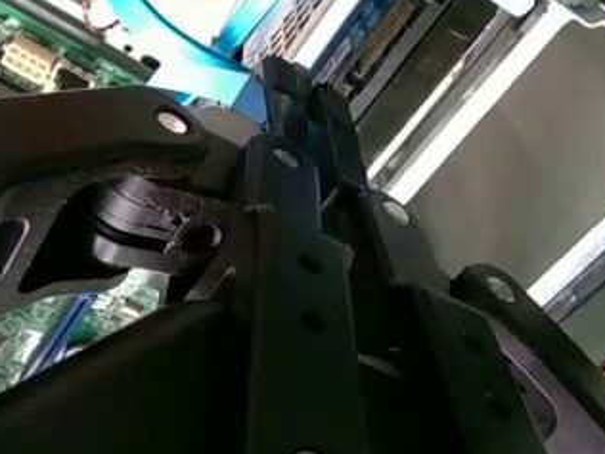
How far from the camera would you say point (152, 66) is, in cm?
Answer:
Roughly 32.5 cm.
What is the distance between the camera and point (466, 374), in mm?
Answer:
It's 91 mm away.
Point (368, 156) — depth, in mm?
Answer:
Somewhere near 186 mm.
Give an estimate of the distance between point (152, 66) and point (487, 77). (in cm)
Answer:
Roughly 18.8 cm.
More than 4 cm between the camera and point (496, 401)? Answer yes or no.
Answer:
yes
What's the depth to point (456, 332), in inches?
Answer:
The depth is 3.8 in.
